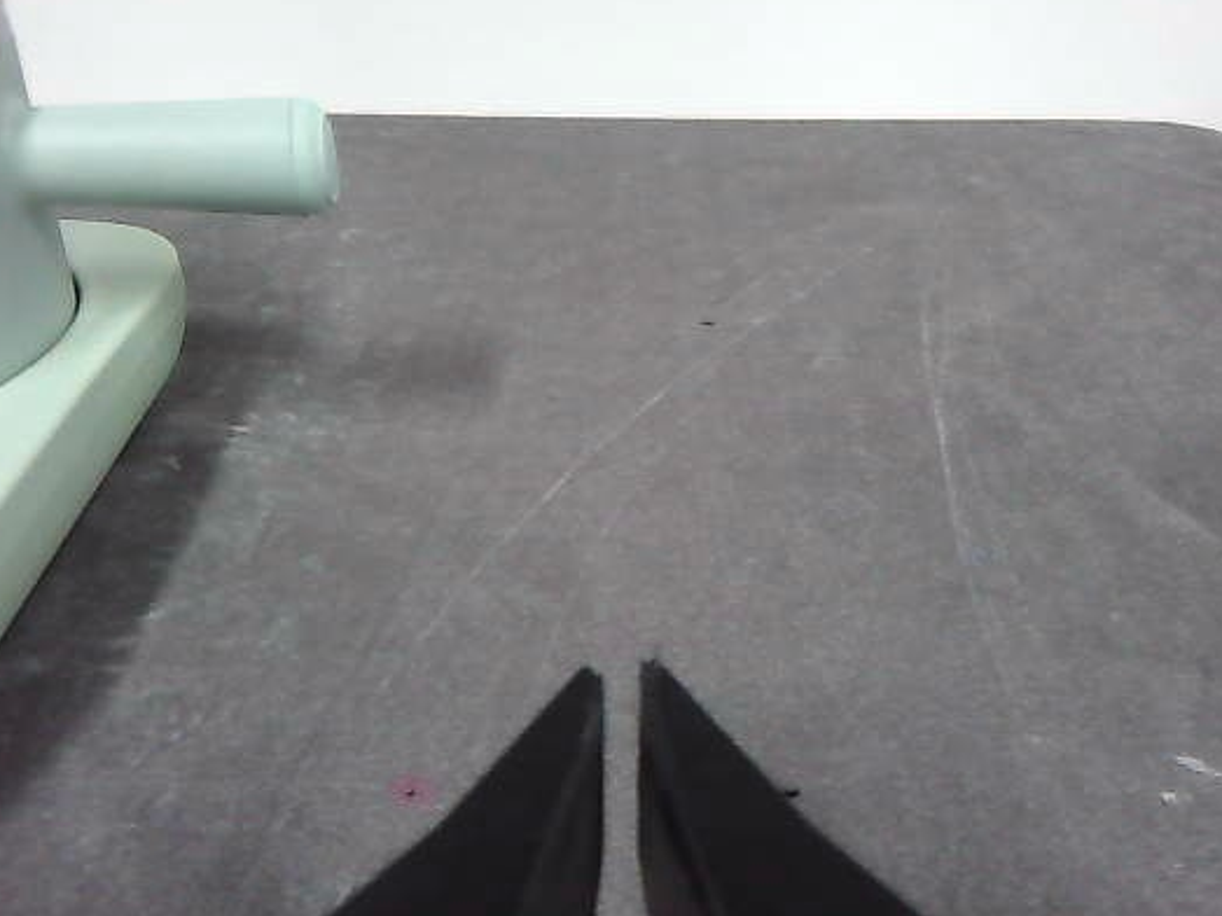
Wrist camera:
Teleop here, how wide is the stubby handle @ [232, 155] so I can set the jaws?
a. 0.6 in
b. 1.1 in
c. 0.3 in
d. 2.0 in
b.
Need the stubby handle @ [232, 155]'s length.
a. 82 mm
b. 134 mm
a.
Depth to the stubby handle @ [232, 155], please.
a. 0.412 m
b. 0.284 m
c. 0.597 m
b.
